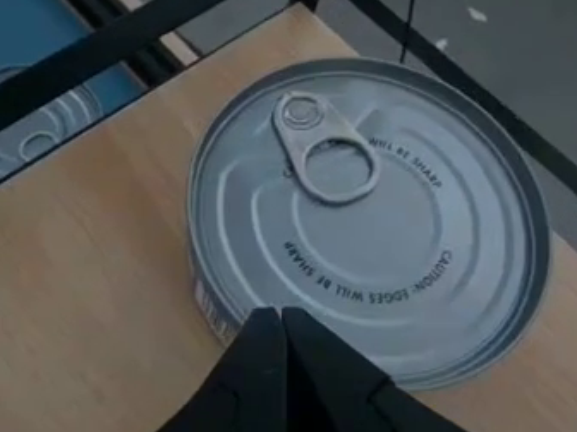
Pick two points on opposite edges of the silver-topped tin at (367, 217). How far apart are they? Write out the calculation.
True span ≈ 8.4 cm
Opposite edges: (190, 170), (549, 266)
Span in pixels = sqrt((549 - 190)^2 + (266 - 170)^2) = 372 px
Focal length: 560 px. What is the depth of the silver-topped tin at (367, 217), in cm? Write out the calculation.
Depth = focal length * true span / span in pixels = 560 * 8.4 / 372 = 12.6 cm
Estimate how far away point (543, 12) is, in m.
1.602
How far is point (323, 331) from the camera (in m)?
0.092
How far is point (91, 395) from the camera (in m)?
0.140
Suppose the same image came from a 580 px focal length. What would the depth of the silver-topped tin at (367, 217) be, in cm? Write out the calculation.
Depth = focal length * true span / span in pixels = 580 * 8.4 / 372 = 13.1 cm
